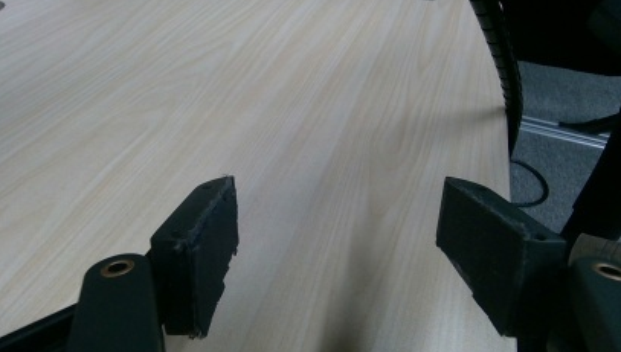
The camera is separated from the spot at pixel [212, 92] by 25.1 centimeters.
In this image, the depth of the spot at pixel [72, 44] is roughly 29.4 centimeters.
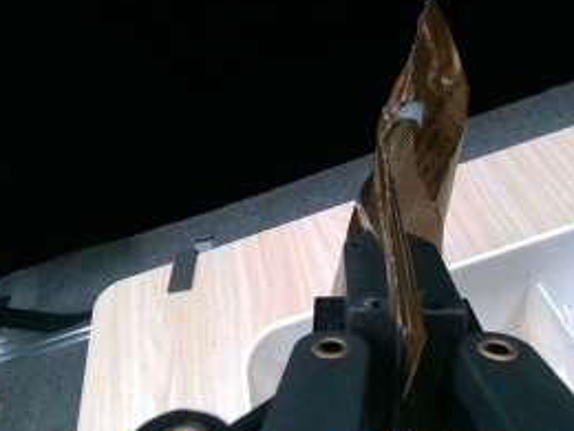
The camera is separated from the spot at pixel [51, 323] by 134.4 centimeters.
In this image, the depth of the spot at pixel [89, 217] is roughly 123.1 centimeters.
